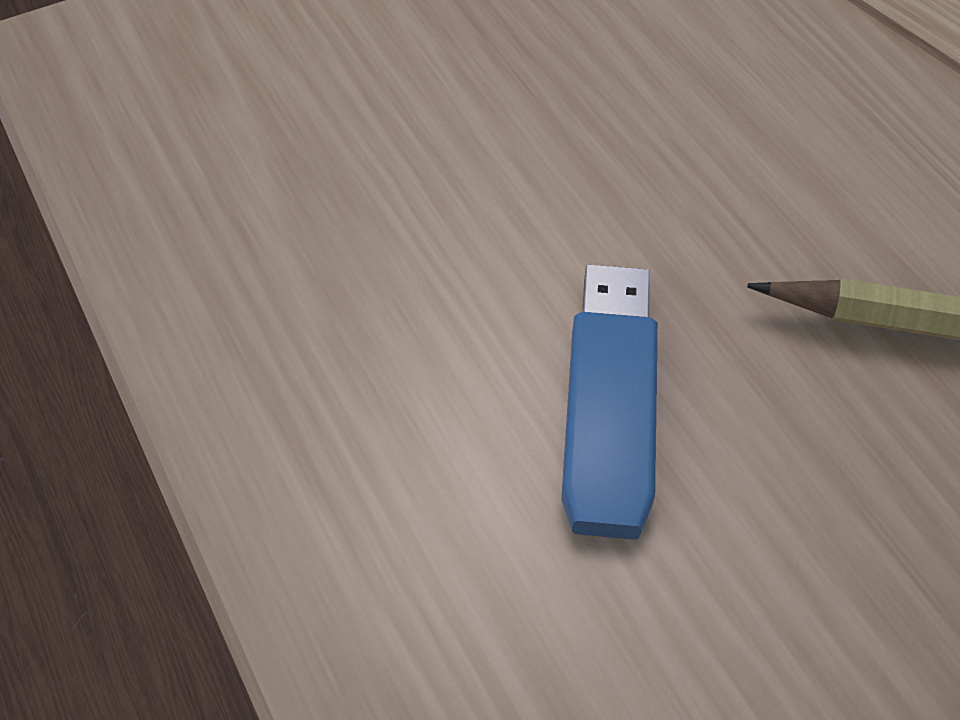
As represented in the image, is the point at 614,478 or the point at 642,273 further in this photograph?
the point at 642,273

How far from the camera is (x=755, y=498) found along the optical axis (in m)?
0.20

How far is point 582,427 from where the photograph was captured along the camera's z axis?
197mm

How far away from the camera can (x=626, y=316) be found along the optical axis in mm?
210

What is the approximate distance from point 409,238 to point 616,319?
0.05 metres

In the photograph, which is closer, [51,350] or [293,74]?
[293,74]

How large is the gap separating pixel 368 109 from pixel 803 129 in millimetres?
93

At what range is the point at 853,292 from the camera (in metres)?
0.21

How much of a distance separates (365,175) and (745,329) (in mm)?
83

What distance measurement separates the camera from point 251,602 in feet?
0.61

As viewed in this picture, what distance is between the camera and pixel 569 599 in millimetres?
188

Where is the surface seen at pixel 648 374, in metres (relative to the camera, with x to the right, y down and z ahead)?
(0.030, 0.003, 0.203)

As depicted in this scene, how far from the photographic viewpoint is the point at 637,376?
0.20 m

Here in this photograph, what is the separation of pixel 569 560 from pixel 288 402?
0.06m

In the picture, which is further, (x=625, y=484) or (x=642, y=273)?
(x=642, y=273)

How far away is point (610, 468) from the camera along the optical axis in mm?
193

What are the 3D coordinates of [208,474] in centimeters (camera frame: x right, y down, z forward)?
(-4.7, 2.0, 20.0)

